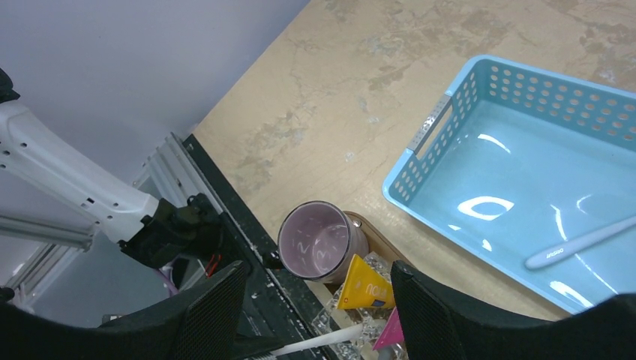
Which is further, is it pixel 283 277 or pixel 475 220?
pixel 283 277

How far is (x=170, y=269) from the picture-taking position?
1.897 feet

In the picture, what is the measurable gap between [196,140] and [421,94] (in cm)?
46.3

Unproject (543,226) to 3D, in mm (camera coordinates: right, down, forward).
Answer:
(252, 48, 370)

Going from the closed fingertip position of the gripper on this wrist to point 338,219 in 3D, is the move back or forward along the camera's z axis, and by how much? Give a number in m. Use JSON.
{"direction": "forward", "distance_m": 0.264}

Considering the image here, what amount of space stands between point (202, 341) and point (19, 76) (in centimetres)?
63.9

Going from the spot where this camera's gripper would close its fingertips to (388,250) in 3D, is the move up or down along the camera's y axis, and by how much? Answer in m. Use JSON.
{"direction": "down", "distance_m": 0.048}

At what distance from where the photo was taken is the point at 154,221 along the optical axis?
1.401ft

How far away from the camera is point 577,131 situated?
1.264 ft

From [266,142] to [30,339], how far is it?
571 millimetres

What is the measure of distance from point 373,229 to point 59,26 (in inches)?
22.20

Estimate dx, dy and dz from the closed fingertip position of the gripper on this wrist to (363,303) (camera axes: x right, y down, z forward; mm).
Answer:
(37, 70, 142)

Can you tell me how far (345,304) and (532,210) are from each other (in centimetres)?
26.2

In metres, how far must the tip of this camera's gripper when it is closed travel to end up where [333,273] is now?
0.207

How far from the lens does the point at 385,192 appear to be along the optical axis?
1.237 feet

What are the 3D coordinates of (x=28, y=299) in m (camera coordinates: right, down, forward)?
(-0.665, 0.261, 0.726)

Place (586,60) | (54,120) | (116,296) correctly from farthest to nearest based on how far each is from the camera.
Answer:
(116,296)
(54,120)
(586,60)

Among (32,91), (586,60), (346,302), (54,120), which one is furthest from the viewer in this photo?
(54,120)

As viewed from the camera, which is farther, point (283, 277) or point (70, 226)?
point (70, 226)

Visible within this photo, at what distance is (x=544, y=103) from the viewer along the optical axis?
0.383 meters

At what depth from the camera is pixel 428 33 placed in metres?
0.530

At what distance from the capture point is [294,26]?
681 millimetres

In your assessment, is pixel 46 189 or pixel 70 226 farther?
pixel 70 226

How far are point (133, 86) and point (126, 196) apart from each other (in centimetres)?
29.7

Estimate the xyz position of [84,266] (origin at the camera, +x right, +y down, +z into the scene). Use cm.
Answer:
(-51.8, 17.9, 69.7)

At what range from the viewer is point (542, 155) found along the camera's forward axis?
39.5 cm

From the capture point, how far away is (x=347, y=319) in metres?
0.429
